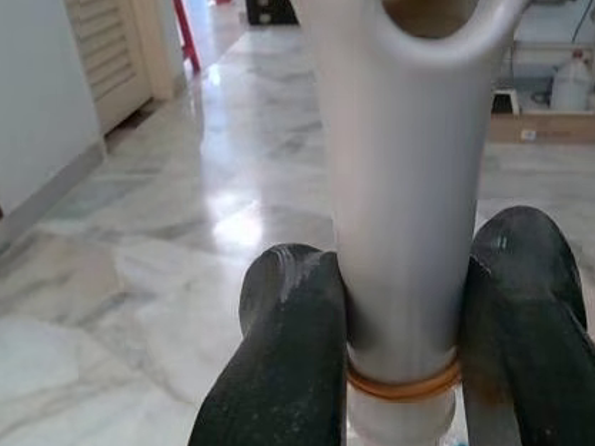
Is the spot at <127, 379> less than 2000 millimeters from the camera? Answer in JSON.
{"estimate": true}

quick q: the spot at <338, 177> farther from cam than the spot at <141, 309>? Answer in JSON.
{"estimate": false}

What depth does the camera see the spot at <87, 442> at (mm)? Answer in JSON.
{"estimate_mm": 1079}

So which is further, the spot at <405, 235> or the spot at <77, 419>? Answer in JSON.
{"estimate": "spot at <77, 419>"}

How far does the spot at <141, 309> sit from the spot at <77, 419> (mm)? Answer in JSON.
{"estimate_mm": 333}

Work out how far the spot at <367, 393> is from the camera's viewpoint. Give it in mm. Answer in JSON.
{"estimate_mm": 95}

